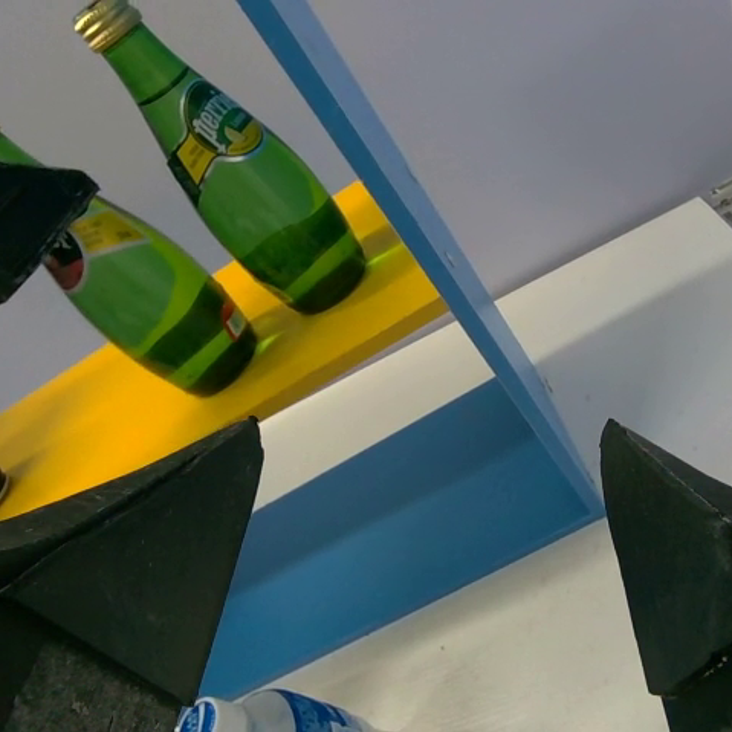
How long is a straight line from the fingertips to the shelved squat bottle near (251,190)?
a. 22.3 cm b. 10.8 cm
a.
